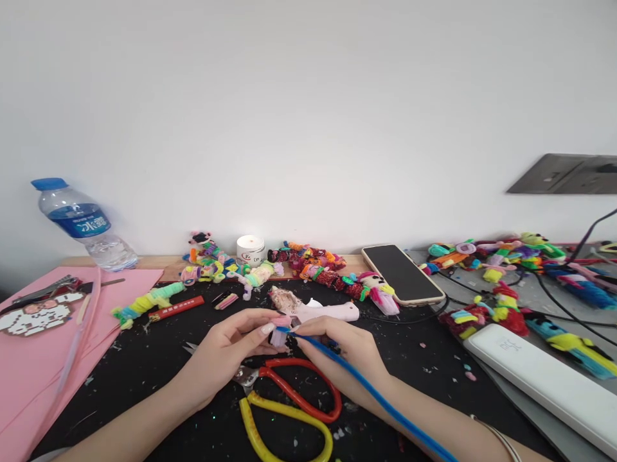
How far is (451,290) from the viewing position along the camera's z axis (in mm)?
407

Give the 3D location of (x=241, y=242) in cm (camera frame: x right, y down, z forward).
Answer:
(-12.7, 2.9, 37.2)

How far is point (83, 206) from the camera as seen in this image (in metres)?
0.27

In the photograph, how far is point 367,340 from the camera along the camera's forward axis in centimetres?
20.9

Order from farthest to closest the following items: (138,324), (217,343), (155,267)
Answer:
1. (155,267)
2. (138,324)
3. (217,343)

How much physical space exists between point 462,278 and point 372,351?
0.34 meters

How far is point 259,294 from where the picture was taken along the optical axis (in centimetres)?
34.3

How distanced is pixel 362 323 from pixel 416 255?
25.7cm

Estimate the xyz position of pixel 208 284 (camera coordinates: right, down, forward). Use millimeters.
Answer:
(-183, 130, 351)

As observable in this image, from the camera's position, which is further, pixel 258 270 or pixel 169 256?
pixel 169 256

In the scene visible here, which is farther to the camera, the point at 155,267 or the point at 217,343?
the point at 155,267

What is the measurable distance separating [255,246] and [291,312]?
160mm

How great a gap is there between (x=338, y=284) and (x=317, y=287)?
1.69 inches

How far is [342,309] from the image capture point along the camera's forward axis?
1.035 ft

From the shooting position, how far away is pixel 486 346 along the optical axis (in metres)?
0.29

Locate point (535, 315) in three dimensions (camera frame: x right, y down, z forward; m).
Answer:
(0.337, 0.169, 0.345)

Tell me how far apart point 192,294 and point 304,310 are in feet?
0.64

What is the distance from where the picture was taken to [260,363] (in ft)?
0.81

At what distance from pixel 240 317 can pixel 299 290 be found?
0.14m

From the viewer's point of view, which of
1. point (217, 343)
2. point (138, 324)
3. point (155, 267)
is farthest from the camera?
point (155, 267)

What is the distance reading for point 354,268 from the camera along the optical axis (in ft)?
1.46

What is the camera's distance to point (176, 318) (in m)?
0.29

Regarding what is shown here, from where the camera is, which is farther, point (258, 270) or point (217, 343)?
point (258, 270)
